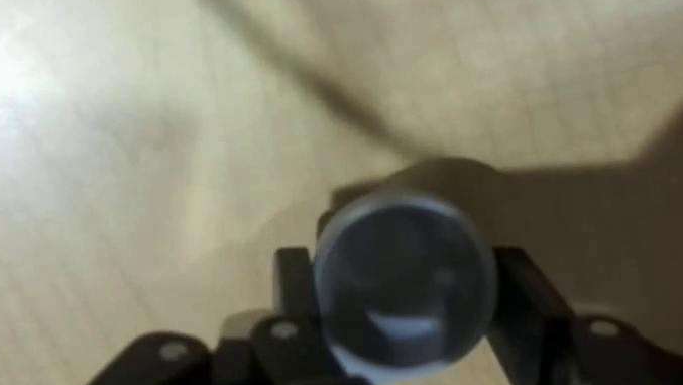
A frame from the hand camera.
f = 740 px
Give me the depth of the spot at pixel (x=440, y=326). Measure in inches.
=> 6.3 inches
What's the distance from my viewpoint to the spot at pixel (x=484, y=6) (inches)?
=> 6.8 inches
For this image, determine the depth of the spot at pixel (x=482, y=375). Measure in inches.
=> 7.8 inches
What depth does the camera see the spot at pixel (x=57, y=66) at (inches)?
=> 6.8 inches
